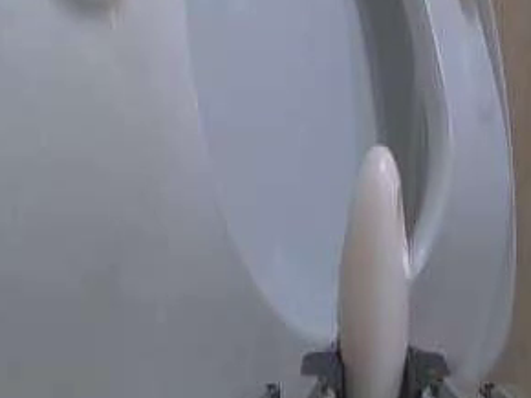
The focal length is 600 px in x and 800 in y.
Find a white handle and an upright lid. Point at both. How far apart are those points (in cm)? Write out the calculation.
White handle: pixel (372, 270), depth: about 18.5 cm
Upright lid: pixel (123, 142), depth: about 23.0 cm
Offset across the image: about 10.0 cm
Depth offset = 23.0 - 18.5 = 4.5 cm
Straight-line distance = sqrt(offset across the image^2 + depth offset^2) = sqrt(10.0^2 + 4.5^2) = 11.0 cm
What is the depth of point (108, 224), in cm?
22.5
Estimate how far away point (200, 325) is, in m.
0.255
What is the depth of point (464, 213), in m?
0.414
